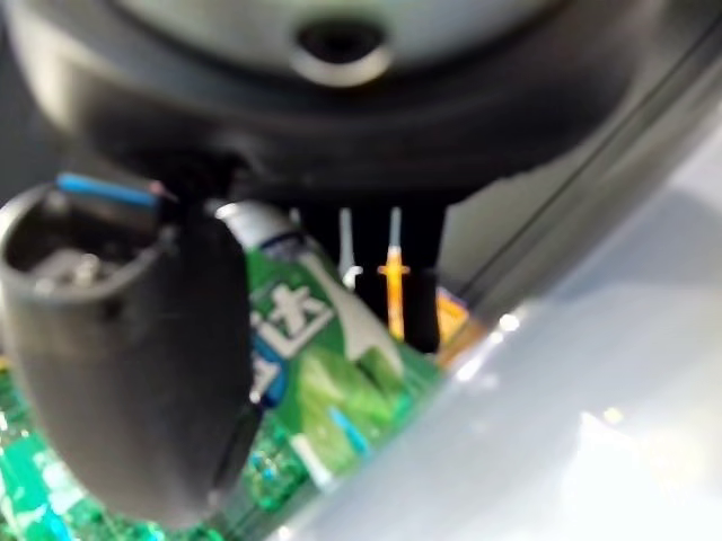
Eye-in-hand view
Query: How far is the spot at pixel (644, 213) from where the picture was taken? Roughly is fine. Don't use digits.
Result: Fifteen centimetres
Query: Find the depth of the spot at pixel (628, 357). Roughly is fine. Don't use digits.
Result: Fourteen centimetres
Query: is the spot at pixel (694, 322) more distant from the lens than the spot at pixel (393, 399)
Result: Yes
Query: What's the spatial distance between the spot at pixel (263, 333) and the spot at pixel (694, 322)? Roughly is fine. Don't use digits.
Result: Sixteen centimetres
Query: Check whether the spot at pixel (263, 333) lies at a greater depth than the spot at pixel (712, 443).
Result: No
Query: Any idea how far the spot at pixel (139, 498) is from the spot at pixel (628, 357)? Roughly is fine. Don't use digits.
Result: Seventeen centimetres
